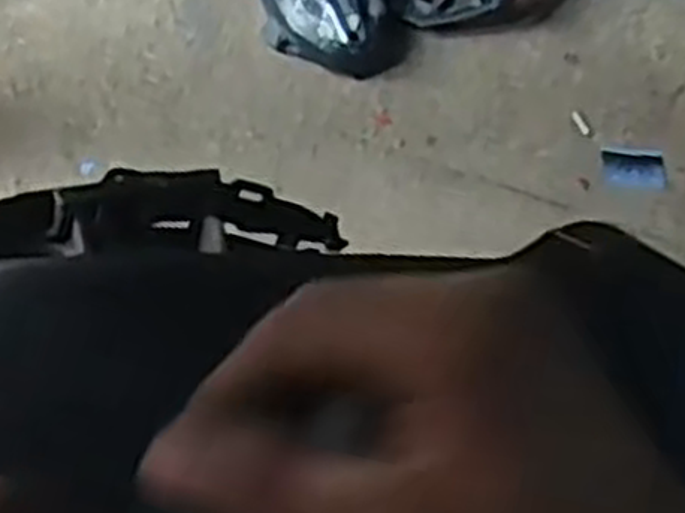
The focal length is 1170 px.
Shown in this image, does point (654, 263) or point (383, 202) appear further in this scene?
point (383, 202)

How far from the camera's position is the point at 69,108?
5.156 ft

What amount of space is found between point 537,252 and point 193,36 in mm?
1127

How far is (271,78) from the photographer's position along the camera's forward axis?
5.233 ft

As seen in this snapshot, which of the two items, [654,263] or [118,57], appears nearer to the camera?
[654,263]

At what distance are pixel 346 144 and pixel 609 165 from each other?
0.359 metres

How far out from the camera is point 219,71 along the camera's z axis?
63.13 inches

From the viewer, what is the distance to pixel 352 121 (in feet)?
5.162

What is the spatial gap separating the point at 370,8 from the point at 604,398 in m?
1.365

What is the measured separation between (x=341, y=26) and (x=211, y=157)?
24.8 cm

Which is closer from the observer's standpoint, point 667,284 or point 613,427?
point 613,427

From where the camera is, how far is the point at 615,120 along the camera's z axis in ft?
5.277

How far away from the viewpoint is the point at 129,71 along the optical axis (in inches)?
63.04

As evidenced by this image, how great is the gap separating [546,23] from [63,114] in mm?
693

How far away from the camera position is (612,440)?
237 millimetres

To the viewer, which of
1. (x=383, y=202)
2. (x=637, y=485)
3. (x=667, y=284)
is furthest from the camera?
(x=383, y=202)

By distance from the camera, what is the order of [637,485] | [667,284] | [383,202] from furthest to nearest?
1. [383,202]
2. [667,284]
3. [637,485]

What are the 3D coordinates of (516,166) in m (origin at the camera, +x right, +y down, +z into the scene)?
(0.236, -0.122, 1.574)

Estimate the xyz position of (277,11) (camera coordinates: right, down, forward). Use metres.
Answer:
(-0.091, -0.341, 1.606)

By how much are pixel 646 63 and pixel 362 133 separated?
423 mm

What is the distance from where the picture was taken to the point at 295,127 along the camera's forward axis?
157.0cm

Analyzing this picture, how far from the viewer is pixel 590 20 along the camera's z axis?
166.3 centimetres

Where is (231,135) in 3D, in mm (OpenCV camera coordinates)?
(-150, -163, 1563)
